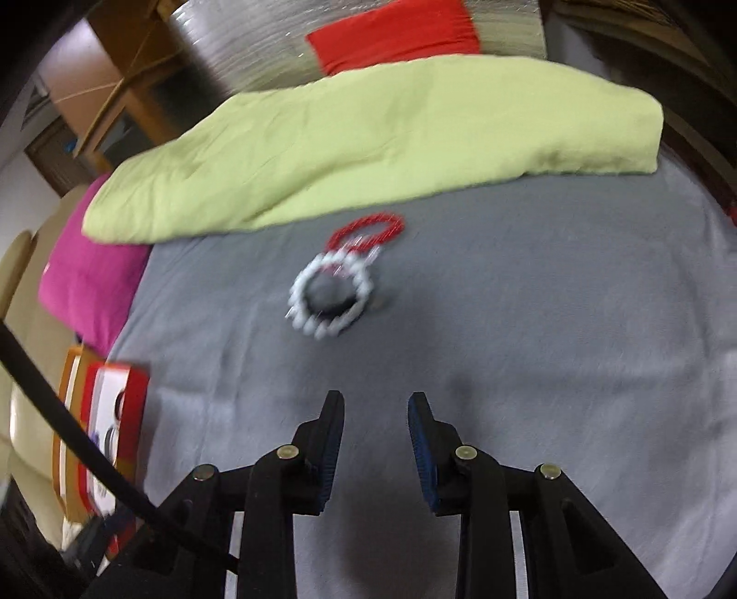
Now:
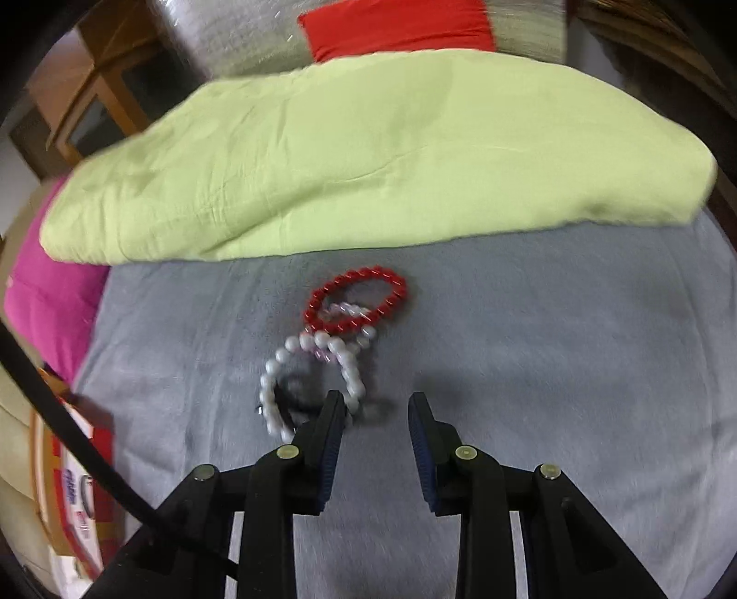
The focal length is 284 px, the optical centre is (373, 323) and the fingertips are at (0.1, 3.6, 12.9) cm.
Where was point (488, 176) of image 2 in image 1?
[461, 144]
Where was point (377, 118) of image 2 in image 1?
[377, 112]
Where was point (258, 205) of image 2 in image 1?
[289, 179]
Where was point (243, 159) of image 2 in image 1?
[277, 146]
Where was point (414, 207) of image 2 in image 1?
[407, 172]
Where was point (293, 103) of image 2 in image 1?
[313, 105]
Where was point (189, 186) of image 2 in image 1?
[234, 167]
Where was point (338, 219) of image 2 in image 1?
[351, 186]
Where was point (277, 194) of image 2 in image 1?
[305, 169]
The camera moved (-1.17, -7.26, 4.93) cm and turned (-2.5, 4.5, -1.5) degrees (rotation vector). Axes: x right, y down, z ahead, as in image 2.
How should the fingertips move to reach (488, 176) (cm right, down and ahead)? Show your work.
Match in image 1: (461, 144)
Lens distortion: too large to triangulate
Depth by eye ≈ 17.2 cm
Right of the camera ≈ 8.3 cm
Down from the camera ≈ -10.6 cm
From the fingertips = (right, down, depth) − fingertips = (8.3, -10.6, 17.2) − (0.1, 3.6, 12.9) = (8.2, -14.2, 4.3) cm
Would closing now pinch that exact spot? no
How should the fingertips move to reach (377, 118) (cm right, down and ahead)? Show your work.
Match in image 1: (377, 112)
Lens distortion: too large to triangulate
Depth by eye ≈ 17.8 cm
Right of the camera ≈ 0.3 cm
Down from the camera ≈ -16.0 cm
From the fingertips = (right, down, depth) − fingertips = (0.3, -16.0, 17.8) − (0.1, 3.6, 12.9) = (0.2, -19.6, 4.9) cm
Would closing now pinch that exact spot? no
